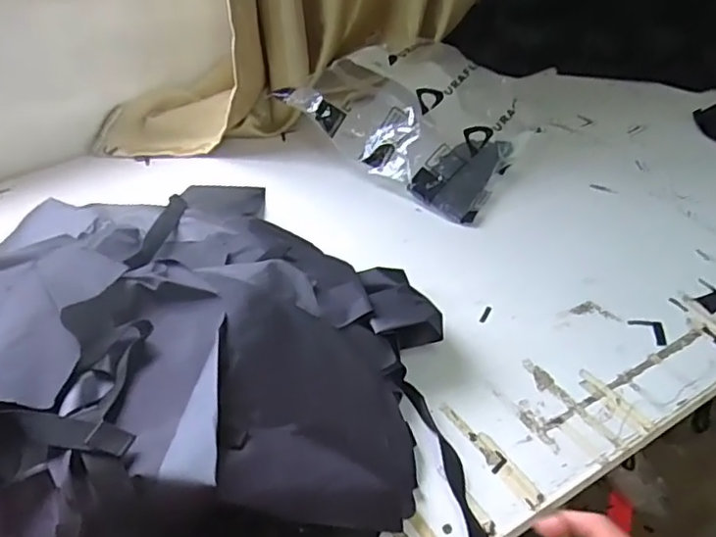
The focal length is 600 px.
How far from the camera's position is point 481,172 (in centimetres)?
82.3

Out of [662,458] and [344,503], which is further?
[662,458]

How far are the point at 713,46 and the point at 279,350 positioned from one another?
3.421ft

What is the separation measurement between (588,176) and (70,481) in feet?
2.384

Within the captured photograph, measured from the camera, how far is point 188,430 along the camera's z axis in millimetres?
434

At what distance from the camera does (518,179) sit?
833 millimetres

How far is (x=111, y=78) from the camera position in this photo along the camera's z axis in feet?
3.195

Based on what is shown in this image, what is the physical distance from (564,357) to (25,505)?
0.487 meters

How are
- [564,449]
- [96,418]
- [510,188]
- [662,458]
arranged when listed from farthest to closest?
[662,458], [510,188], [564,449], [96,418]

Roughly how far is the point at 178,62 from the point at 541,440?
2.649ft

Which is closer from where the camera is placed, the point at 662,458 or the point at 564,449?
the point at 564,449

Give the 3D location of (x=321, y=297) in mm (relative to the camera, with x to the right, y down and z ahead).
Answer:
(-37, 29, 598)

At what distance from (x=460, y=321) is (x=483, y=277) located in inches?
2.95

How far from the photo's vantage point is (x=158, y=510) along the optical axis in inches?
15.99

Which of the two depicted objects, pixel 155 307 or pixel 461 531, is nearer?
pixel 461 531

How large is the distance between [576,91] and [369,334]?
632 millimetres

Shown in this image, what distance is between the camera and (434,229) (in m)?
0.777

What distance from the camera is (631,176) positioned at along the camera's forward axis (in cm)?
82.8

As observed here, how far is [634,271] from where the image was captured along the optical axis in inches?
27.15

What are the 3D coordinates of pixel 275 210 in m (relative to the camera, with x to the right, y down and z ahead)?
(-0.117, -0.083, 0.849)

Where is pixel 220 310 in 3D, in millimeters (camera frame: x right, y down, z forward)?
(-129, 39, 561)

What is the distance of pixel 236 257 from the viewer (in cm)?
63.3

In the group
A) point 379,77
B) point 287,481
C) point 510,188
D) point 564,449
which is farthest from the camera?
point 379,77
